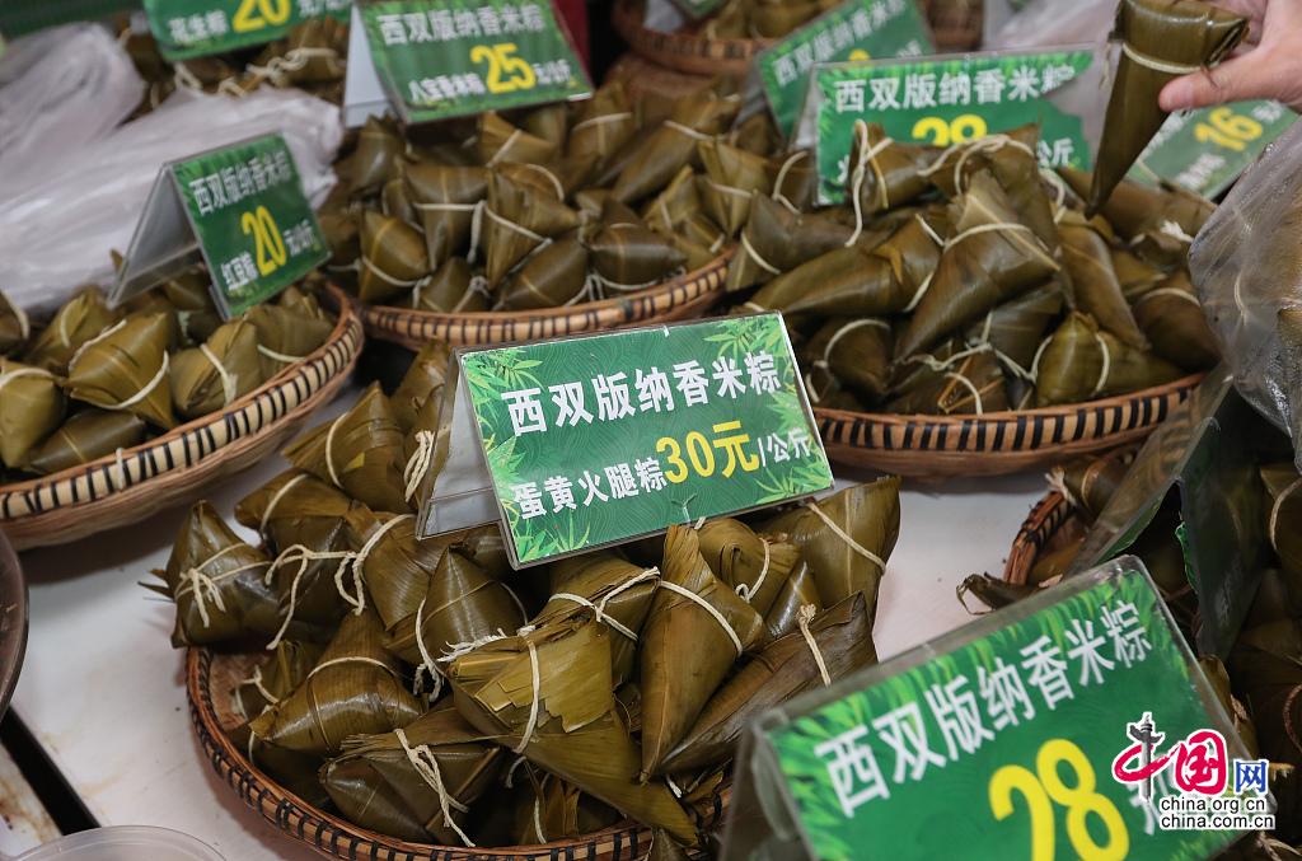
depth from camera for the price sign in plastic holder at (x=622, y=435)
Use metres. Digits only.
0.883

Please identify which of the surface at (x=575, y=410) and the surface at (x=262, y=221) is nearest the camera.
surface at (x=575, y=410)

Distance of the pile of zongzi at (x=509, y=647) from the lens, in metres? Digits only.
0.808

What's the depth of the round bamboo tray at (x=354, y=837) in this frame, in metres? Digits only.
0.813

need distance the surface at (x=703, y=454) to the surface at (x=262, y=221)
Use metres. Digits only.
0.512

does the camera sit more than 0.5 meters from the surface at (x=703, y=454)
Yes

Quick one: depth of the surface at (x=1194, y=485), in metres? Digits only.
0.900

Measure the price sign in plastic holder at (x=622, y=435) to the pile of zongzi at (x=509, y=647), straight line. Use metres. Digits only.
0.148

